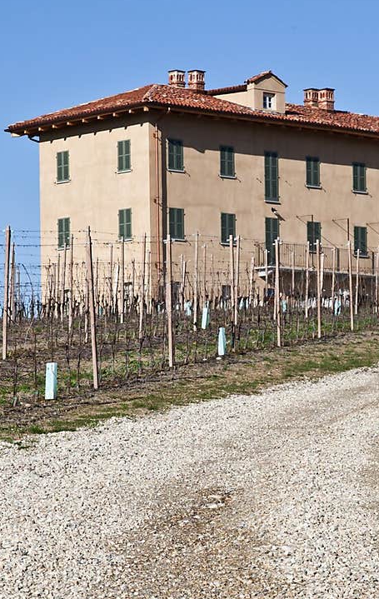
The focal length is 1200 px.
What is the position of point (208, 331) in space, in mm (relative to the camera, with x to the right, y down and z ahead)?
(489, 830, 30714)

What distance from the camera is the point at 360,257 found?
150 feet

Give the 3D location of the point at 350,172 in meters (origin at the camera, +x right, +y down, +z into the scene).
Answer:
(6.17, -4.85, 46.23)

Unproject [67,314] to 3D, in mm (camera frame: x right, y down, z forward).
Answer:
(-3475, 436, 34435)

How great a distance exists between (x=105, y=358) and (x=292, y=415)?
7.40m

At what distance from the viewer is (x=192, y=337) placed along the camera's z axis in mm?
29489

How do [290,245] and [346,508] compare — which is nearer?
[346,508]

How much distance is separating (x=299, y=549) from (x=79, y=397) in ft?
35.3

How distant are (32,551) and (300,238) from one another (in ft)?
113

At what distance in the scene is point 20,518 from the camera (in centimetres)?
1242

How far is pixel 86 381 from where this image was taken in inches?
913

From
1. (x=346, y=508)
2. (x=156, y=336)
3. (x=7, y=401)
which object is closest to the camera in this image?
(x=346, y=508)

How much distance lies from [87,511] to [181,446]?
4.15 m

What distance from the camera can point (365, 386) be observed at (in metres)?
22.8

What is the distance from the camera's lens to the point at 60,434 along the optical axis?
17.8 meters

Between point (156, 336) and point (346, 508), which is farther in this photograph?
point (156, 336)

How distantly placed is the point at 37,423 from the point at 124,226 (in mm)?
23832

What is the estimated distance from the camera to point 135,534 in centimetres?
1157

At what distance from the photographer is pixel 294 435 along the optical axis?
1741cm

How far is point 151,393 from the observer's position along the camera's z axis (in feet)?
71.6

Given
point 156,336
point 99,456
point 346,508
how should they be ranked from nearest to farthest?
point 346,508 → point 99,456 → point 156,336

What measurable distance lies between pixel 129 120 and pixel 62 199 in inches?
171

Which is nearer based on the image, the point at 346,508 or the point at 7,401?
the point at 346,508
